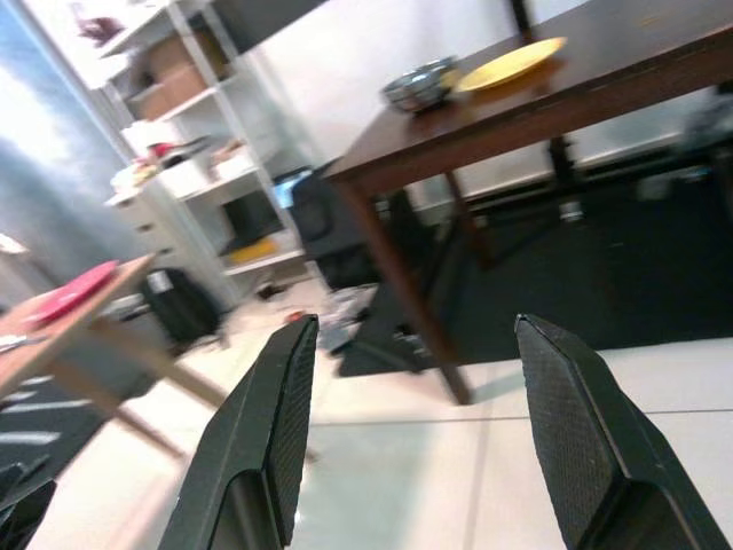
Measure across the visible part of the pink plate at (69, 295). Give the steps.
Real size ≈ 20.0 cm
Edge pixels: (29, 322), (117, 264)
Size in pixels = √((117 - 29)² + (322 - 264)²) = 105 px
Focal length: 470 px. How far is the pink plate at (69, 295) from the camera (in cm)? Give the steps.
Depth = focal length · real size / size in pixels = 470 · 20.0 / 105 = 89.5 cm
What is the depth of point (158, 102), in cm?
178.9
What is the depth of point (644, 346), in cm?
96.8
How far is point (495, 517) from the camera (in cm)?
82.7
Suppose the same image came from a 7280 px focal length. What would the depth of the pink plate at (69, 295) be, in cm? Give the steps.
Depth = focal length · real size / size in pixels = 7280 · 20.0 / 105 = 1386.7 cm
